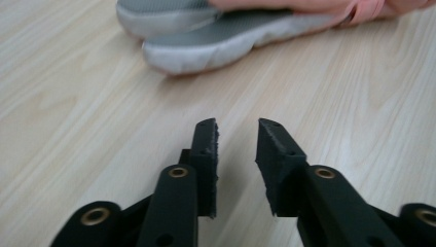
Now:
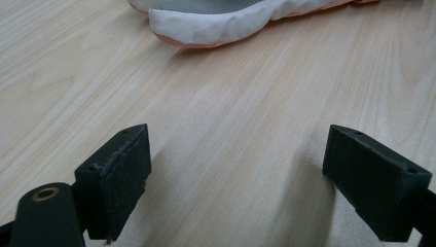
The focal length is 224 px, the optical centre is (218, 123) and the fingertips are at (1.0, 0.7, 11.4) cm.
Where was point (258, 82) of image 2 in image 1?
[240, 104]
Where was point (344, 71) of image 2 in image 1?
[318, 95]
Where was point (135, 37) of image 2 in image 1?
[130, 57]
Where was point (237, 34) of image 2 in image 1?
[221, 62]
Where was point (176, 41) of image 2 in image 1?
[166, 71]
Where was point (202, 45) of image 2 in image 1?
[189, 73]
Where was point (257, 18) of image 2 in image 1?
[240, 47]
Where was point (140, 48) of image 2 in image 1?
[135, 69]
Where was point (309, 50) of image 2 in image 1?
[288, 73]
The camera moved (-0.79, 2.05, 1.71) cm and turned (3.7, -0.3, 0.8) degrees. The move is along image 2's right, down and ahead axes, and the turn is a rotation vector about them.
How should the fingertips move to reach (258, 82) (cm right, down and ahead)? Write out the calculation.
In image 1: (240, 104)
Lens distortion: small
Without the rotation = (240, 104) rotated by (-3.7, 0.3, -0.8) degrees = (241, 118)
Parallax in y = 118 − 82 = 36 px
Pixels from centre = 118 − 123 = -5 px
Depth = (focal length × move down − pixels from centre × move ahead) / parallax = (224 × 2.05 − (-5) × 1.71) / 36 = (459.2 − (-8.55)) / 36 = 467.75 / 36 = 13.0 cm
Right of the camera = (x − centre x) × depth / focal length = (258 − 218) × 13.0 / 224 = 2.3 cm
Down from the camera = (y − centre y) × depth / focal length = (82 − 123) × 13.0 / 224 = -2.4 cm
From the fingertips = (right, down, depth) − fingertips = (2.3, -2.4, 13.0) − (1.0, 0.7, 11.4) = (1.3, -3.1, 1.6) cm
Between the fingers? no
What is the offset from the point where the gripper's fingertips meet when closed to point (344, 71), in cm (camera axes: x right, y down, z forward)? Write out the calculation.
In image 1: (318, 95)
Lens distortion: small
Without the rotation = (318, 95) rotated by (-3.7, 0.3, -0.8) degrees = (318, 108)
Parallax in y = 108 − 71 = 37 px
Pixels from centre = 108 − 123 = -15 px
Depth = (focal length × move down − pixels from centre × move ahead) / parallax = (224 × 2.05 − (-15) × 1.71) / 37 = (459.2 − (-25.65)) / 37 = 484.85 / 37 = 13.1 cm
Right of the camera = (x − centre x) × depth / focal length = (344 − 218) × 13.1 / 224 = 7.4 cm
Down from the camera = (y − centre y) × depth / focal length = (71 − 123) × 13.1 / 224 = -3.0 cm
From the fingertips = (right, down, depth) − fingertips = (7.4, -3.0, 13.1) − (1.0, 0.7, 11.4) = (6.4, -3.7, 1.7) cm
Between the fingers? no
